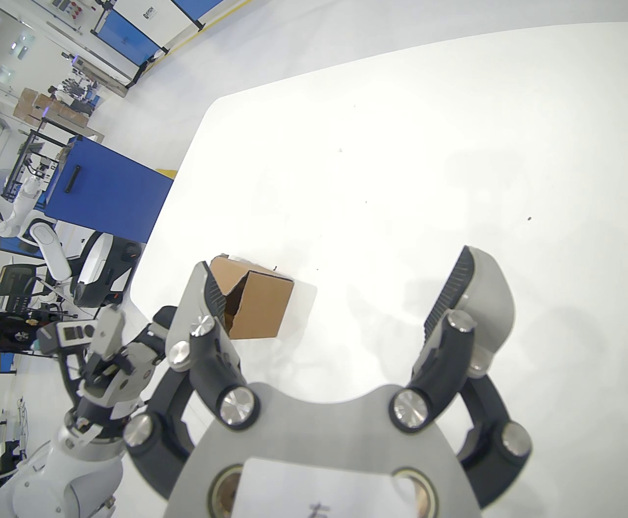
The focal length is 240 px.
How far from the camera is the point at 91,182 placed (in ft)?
3.508

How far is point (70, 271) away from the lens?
1957 millimetres

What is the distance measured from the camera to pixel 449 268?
0.801 ft

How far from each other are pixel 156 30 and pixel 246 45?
252.1cm

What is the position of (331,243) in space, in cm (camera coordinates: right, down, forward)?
(1.2, -1.0, 32.4)

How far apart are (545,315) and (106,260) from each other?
269.0cm

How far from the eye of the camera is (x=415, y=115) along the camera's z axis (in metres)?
0.314

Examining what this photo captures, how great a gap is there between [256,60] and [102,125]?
450.3 cm

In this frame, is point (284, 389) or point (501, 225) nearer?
point (501, 225)

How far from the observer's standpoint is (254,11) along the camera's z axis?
247.5 centimetres

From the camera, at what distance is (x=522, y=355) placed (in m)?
0.197

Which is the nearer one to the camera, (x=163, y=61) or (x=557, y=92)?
(x=557, y=92)

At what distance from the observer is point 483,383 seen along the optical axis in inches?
3.20

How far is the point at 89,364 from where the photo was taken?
0.714 ft

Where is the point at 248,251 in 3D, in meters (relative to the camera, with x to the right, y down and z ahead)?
(-0.128, 0.002, 0.403)

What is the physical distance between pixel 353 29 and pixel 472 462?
2.118 meters

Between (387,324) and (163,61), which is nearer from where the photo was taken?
(387,324)
